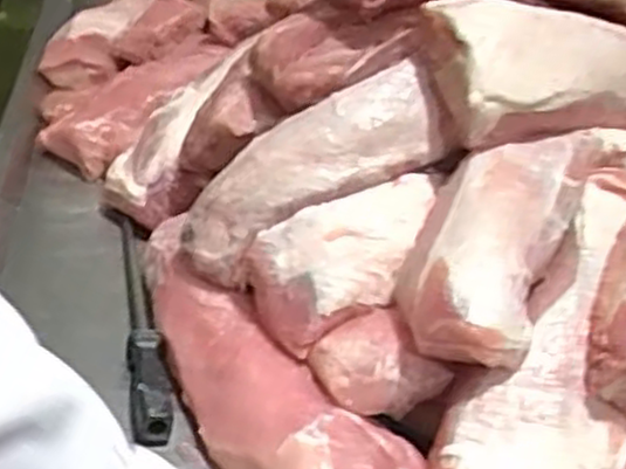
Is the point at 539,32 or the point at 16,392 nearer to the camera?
the point at 16,392

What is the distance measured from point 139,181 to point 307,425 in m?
0.442

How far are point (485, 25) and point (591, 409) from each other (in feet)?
1.181

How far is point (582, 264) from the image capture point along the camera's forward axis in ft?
2.557

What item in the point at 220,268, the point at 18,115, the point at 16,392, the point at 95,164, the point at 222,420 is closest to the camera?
the point at 16,392

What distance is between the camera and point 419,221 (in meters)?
0.809

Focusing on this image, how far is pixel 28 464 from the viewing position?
324 millimetres

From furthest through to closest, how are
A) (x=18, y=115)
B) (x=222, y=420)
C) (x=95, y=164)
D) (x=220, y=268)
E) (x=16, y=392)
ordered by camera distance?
(x=18, y=115) → (x=95, y=164) → (x=220, y=268) → (x=222, y=420) → (x=16, y=392)

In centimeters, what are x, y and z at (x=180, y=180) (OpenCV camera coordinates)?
(-15.0, -6.1, 101.8)

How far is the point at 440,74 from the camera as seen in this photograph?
2.738 ft

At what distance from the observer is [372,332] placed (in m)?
0.758

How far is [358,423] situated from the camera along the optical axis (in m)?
0.693

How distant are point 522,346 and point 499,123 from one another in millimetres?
216

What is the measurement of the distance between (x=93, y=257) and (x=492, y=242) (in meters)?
0.469

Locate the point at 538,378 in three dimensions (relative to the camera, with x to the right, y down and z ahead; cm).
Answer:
(17.3, 11.0, 69.1)

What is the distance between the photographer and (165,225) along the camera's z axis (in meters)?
0.963

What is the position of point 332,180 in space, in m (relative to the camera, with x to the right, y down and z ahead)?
(0.018, -0.049, 0.809)

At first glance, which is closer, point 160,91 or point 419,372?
point 419,372

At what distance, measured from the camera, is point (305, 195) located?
80.1 cm

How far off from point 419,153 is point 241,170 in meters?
0.168

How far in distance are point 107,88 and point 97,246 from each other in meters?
0.345

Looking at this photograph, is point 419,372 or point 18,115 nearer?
point 419,372

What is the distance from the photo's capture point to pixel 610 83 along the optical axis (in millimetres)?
895
